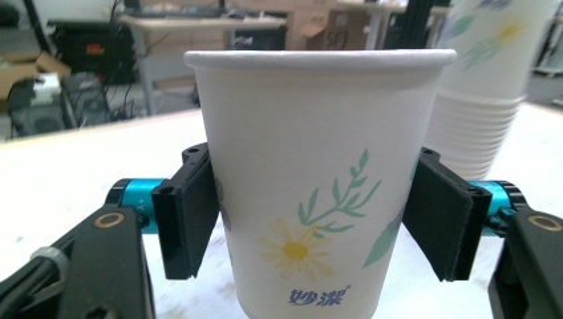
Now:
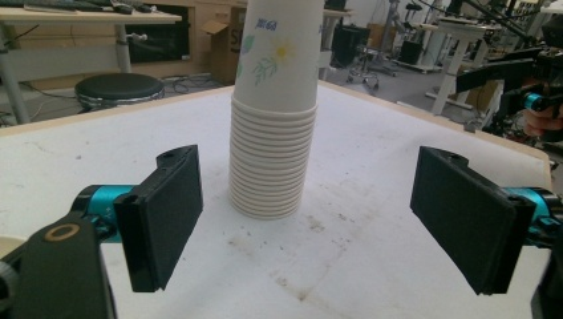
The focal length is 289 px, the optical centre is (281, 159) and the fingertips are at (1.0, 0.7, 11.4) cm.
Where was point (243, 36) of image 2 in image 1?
[454, 18]
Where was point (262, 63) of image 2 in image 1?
[479, 45]
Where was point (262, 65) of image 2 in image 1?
[478, 49]
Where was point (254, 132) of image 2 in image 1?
[455, 121]
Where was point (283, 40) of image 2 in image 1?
[515, 18]
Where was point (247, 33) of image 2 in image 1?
[462, 15]
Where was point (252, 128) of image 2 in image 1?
[455, 117]
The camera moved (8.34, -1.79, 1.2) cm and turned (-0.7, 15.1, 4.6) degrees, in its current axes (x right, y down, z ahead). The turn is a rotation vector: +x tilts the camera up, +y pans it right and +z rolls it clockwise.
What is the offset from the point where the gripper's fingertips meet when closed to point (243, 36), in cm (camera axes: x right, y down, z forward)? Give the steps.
In image 1: (454, 18)
Lens distortion: small
Without the rotation = (454, 18) rotated by (0.7, -15.1, -4.6) degrees = (353, 19)
Shift in x = 353 - 243 = 110 px
Pixels from centre = 353 - 281 = 72 px
Depth = (focal length * move right - pixels from centre * move ahead) / shift = (289 * 8.34 - 72 * 1.2) / 110 = (2410.26 - 86.4) / 110 = 2323.86 / 110 = 21.1 cm
Right of the camera = (x - centre x) * depth / focal length = (243 - 281) * 21.1 / 289 = -2.8 cm
Down from the camera = (y - centre y) * depth / focal length = (36 - 159) * 21.1 / 289 = -9.0 cm
From the fingertips = (right, down, depth) - fingertips = (-2.8, -9.0, 21.1) - (1.0, 0.7, 11.4) = (-3.8, -9.7, 9.7) cm
Between the fingers? no
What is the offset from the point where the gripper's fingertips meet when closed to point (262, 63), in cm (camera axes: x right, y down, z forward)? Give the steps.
In image 1: (479, 45)
Lens distortion: small
Without the rotation = (479, 45) rotated by (0.7, -15.1, -4.6) degrees = (375, 44)
Shift in x = 375 - 262 = 113 px
Pixels from centre = 375 - 281 = 94 px
Depth = (focal length * move right - pixels from centre * move ahead) / shift = (289 * 8.34 - 94 * 1.2) / 113 = (2410.26 - 112.8) / 113 = 2297.46 / 113 = 20.3 cm
Right of the camera = (x - centre x) * depth / focal length = (262 - 281) * 20.3 / 289 = -1.3 cm
Down from the camera = (y - centre y) * depth / focal length = (63 - 159) * 20.3 / 289 = -6.7 cm
From the fingertips = (right, down, depth) - fingertips = (-1.3, -6.7, 20.3) - (1.0, 0.7, 11.4) = (-2.3, -7.4, 8.9) cm
Between the fingers? no
